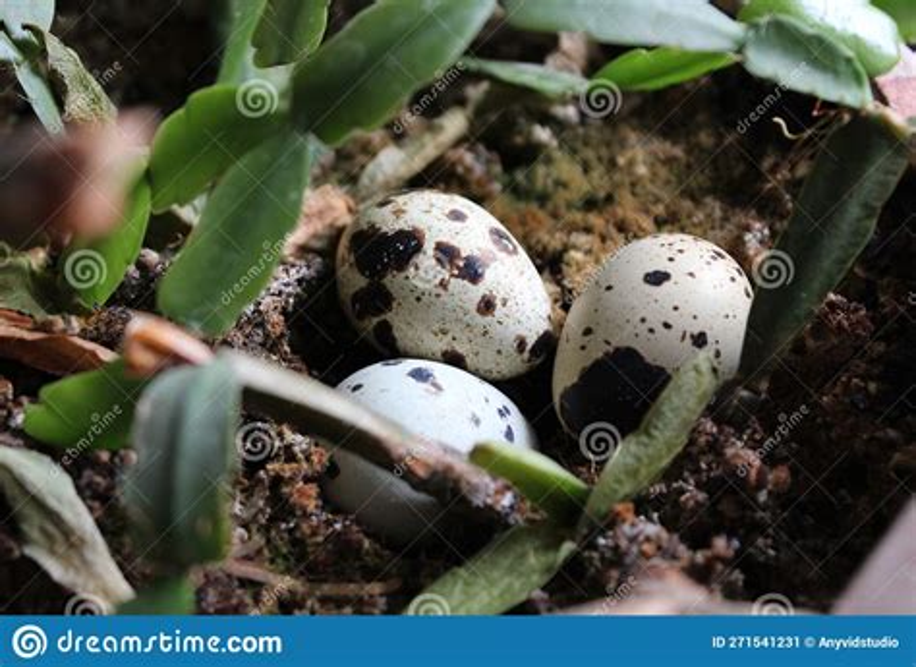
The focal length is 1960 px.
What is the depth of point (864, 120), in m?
0.262
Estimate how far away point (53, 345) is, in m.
0.279
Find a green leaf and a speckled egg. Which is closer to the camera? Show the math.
Green leaf: pixel (184, 466), depth ≈ 22.7 cm
Speckled egg: pixel (443, 285), depth ≈ 28.5 cm
Compare the depths: 22.7 < 28.5
Closer to the camera: green leaf
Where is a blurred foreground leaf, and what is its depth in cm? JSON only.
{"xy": [824, 231], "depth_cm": 26.4}
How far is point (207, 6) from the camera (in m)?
0.353
